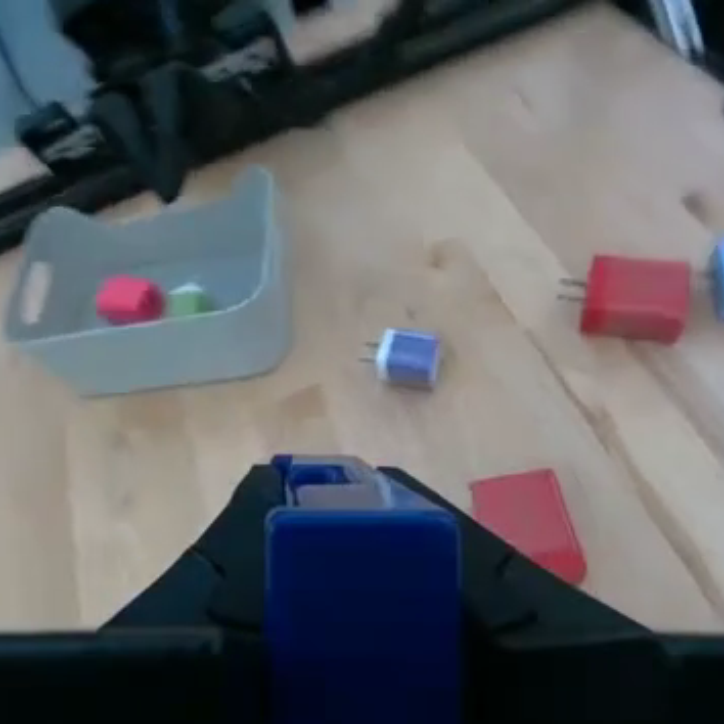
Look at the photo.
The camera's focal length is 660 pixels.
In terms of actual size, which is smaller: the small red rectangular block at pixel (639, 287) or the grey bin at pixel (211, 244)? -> small red rectangular block
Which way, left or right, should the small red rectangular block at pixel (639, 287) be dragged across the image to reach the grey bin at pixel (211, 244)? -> left
